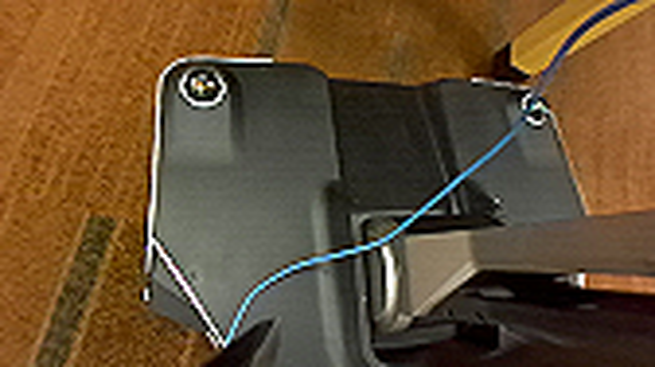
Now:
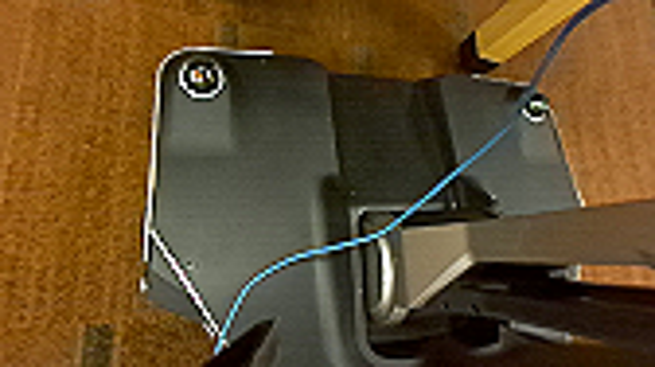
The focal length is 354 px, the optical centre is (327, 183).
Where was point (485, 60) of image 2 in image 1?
[520, 72]
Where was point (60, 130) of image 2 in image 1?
[114, 40]
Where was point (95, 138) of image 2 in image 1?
[142, 54]
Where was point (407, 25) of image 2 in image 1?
[447, 26]
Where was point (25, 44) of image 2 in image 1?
out of view
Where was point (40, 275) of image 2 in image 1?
[64, 158]
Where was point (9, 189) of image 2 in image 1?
[57, 78]
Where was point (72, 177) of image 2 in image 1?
[113, 82]
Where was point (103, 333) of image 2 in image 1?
[104, 225]
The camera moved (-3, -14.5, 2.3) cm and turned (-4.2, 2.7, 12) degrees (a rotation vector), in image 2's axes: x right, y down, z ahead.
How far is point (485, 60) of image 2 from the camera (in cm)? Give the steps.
In image 1: (520, 72)
Lens distortion: small
Corrected for the turn = (520, 72) rotated by (4.2, -2.7, -12) degrees = (474, 9)
Parallax in y = 9 - 60 = -51 px
Pixels from centre = 9 - 183 = -174 px
Depth = (focal length * move down - pixels from centre * move ahead) / parallax = (354 * (-14.5) - (-174) * 2.3) / (-51) = (-5133 - (-400.2)) / (-51) = -4732.8 / (-51) = 92.8 cm
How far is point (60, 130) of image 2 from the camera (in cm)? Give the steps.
In image 1: (114, 40)
Lens distortion: small
Corrected for the turn = (114, 40) rotated by (4.2, -2.7, -12) degrees = (54, 57)
Parallax in y = 57 - 130 = -73 px
Pixels from centre = 57 - 183 = -126 px
Depth = (focal length * move down - pixels from centre * move ahead) / parallax = (354 * (-14.5) - (-126) * 2.3) / (-73) = (-5133 - (-289.8)) / (-73) = -4843.2 / (-73) = 66.3 cm
